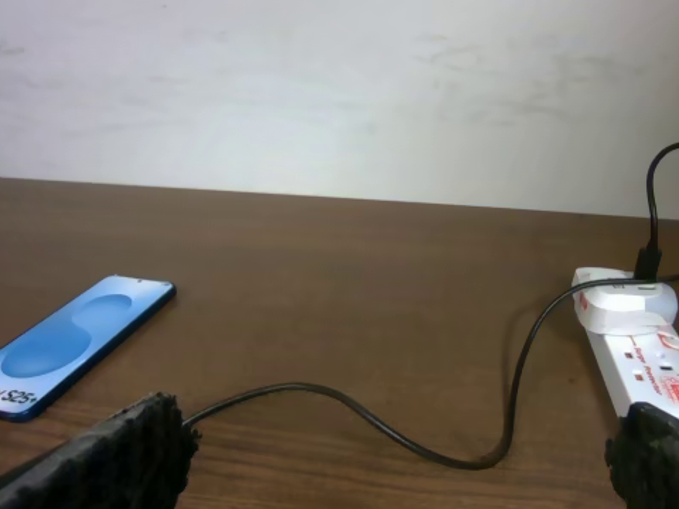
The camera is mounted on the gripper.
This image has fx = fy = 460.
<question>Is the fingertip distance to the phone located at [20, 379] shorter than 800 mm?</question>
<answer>yes</answer>
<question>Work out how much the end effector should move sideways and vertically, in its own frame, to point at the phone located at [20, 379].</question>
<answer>left 265 mm and down 138 mm</answer>
